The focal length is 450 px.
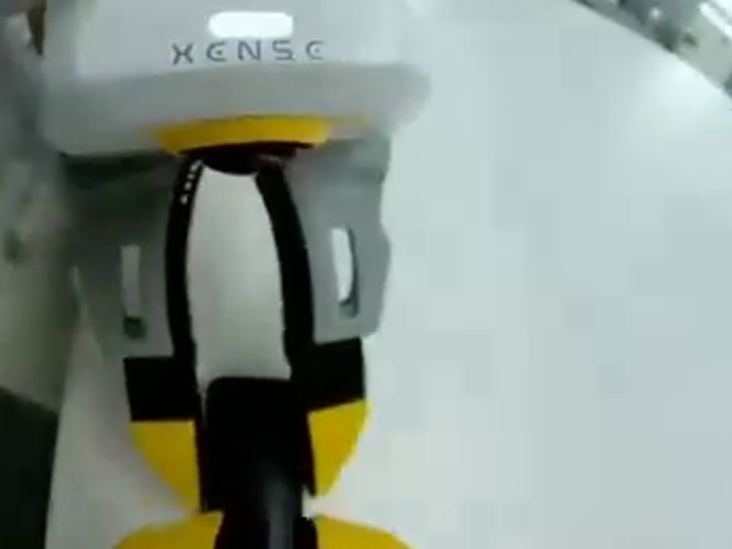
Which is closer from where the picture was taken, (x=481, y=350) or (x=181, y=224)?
(x=181, y=224)

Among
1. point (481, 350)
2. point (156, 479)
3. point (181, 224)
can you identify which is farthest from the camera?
point (481, 350)

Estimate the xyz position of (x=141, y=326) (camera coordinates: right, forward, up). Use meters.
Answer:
(-0.066, 0.121, -0.015)

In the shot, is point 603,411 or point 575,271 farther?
point 575,271

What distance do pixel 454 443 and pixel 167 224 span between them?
15.7cm

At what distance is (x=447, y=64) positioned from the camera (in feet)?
1.173

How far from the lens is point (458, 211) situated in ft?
0.878

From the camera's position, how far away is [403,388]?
203 millimetres

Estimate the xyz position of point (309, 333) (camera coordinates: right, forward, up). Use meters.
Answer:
(-0.017, 0.135, -0.018)

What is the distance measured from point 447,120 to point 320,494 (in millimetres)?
261

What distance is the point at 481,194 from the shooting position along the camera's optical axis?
0.281 m

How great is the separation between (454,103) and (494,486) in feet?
0.870

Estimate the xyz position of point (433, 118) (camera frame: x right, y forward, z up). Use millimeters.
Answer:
(52, 310, 111)

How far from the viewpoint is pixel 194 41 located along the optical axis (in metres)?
0.045

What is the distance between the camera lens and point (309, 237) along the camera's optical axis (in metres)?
0.127

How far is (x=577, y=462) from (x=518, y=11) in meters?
0.519

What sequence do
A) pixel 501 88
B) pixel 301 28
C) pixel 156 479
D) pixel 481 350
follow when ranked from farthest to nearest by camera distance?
pixel 501 88
pixel 481 350
pixel 156 479
pixel 301 28

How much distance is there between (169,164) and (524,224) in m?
0.230

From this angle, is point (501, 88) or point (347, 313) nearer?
point (347, 313)

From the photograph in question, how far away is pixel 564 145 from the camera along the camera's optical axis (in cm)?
34.1

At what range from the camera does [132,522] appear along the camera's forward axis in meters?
0.141

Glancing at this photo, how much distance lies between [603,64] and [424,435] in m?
0.527

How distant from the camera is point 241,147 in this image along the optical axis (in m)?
0.063
